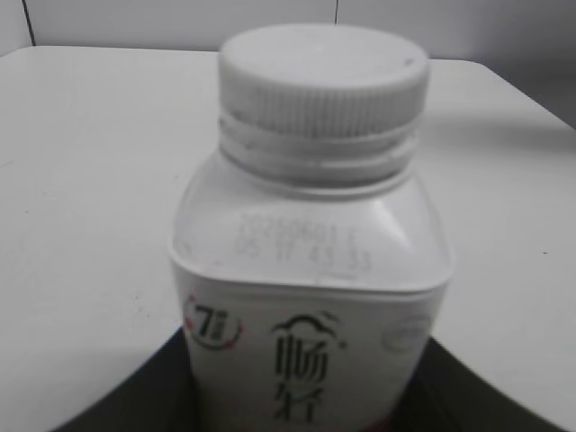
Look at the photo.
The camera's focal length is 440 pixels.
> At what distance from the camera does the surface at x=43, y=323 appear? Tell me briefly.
From the lens, the surface at x=43, y=323 is about 18.5 cm away.
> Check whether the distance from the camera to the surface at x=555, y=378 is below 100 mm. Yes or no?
No.
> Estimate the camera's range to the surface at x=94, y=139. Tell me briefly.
The surface at x=94, y=139 lies at roughly 33.9 cm from the camera.
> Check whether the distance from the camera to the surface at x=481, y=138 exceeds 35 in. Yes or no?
No.
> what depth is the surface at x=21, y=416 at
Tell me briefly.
In camera coordinates, the surface at x=21, y=416 has a depth of 14.8 cm.
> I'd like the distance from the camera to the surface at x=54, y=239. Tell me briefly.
The surface at x=54, y=239 lies at roughly 23.4 cm from the camera.
